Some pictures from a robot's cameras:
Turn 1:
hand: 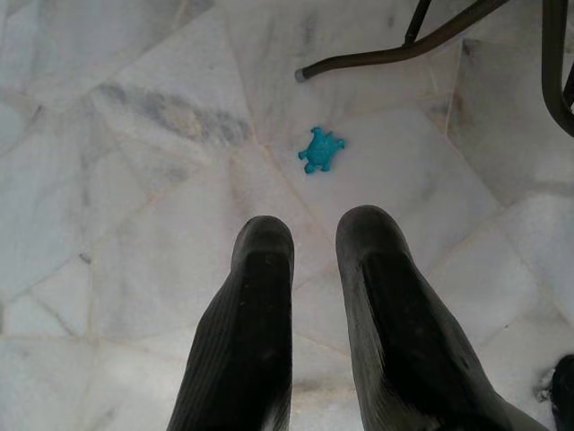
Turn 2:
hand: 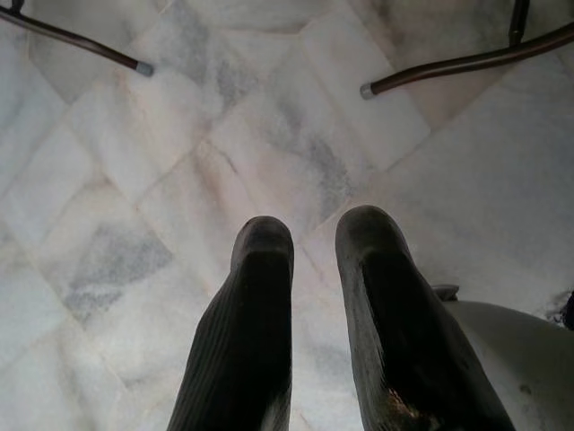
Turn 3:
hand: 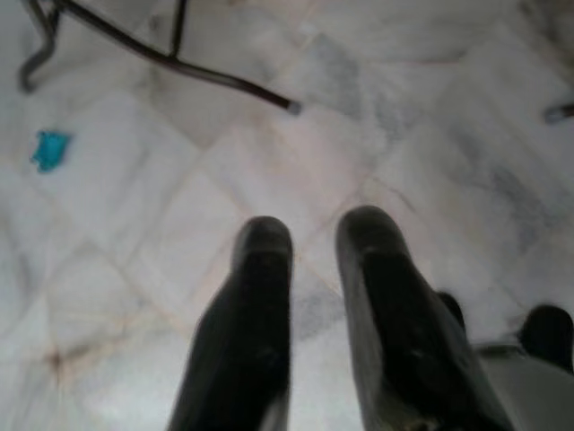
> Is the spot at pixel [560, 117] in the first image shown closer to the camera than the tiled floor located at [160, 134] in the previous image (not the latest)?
yes
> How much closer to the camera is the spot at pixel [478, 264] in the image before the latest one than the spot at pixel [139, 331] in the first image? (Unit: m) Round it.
0.10
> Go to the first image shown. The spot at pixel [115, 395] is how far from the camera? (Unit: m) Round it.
0.66
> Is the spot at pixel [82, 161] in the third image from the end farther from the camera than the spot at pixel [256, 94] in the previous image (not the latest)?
yes
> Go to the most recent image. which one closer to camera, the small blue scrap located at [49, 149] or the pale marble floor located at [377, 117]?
pale marble floor
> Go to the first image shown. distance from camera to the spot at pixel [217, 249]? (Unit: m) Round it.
0.67
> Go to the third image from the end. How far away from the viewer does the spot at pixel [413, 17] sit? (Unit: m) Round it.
0.55
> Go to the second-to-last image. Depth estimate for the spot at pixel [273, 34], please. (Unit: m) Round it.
0.66
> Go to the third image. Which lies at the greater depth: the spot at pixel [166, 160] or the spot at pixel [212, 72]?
spot at pixel [166, 160]
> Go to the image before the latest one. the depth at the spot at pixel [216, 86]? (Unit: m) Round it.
0.68
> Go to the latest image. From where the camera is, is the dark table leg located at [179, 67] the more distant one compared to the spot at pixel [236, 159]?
no
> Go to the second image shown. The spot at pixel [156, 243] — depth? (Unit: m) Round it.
0.69
